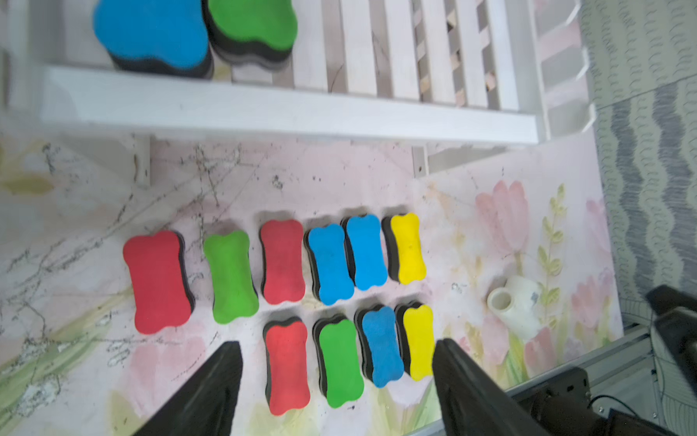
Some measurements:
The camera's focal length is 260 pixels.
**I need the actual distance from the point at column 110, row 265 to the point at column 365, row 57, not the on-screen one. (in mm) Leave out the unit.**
242

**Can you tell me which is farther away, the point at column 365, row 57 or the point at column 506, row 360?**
point at column 506, row 360

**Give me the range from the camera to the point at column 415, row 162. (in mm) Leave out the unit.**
322

